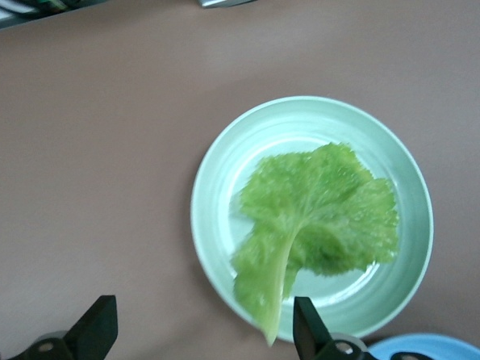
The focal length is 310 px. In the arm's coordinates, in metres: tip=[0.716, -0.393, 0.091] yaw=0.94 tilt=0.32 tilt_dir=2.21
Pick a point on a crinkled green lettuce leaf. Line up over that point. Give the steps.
Crinkled green lettuce leaf: at (318, 215)
Spot straight below the gripper: (201, 298)
Offset right in the picture ≈ 0.091 m
Offset up in the picture ≈ 0.063 m
Picture right, in the arm's axes = (cos(yaw), sin(yaw)) = (cos(0.94), sin(0.94)) = (0.590, 0.808)
Picture up, in the arm's axes = (-sin(yaw), cos(yaw)) = (-0.808, 0.590)
Move = offset right * picture right + offset up * picture up = 0.091 * (0.590, 0.808) + 0.063 * (-0.808, 0.590) = (0.003, 0.111) m
Target = tip + move = (0.716, -0.393) + (0.003, 0.111) = (0.719, -0.282) m
Distance to move = sqrt(0.003^2 + 0.111^2) = 0.111 m
Lined up before moving (within 0.02 m)? 0.111 >= 0.02, so no
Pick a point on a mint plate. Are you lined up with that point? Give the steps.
Mint plate: at (214, 177)
Spot straight below the gripper: (201, 298)
Offset right in the picture ≈ 0.010 m
Offset up in the picture ≈ 0.095 m
Picture right, in the arm's axes = (cos(yaw), sin(yaw)) = (cos(0.94), sin(0.94)) = (0.590, 0.808)
Picture up, in the arm's axes = (-sin(yaw), cos(yaw)) = (-0.808, 0.590)
Move = offset right * picture right + offset up * picture up = 0.010 * (0.590, 0.808) + 0.095 * (-0.808, 0.590) = (-0.071, 0.064) m
Target = tip + move = (0.716, -0.393) + (-0.071, 0.064) = (0.645, -0.329) m
Distance to move = sqrt((-0.071)^2 + 0.064^2) = 0.096 m
Lined up (within 0.02 m)? 0.096 >= 0.02, so no
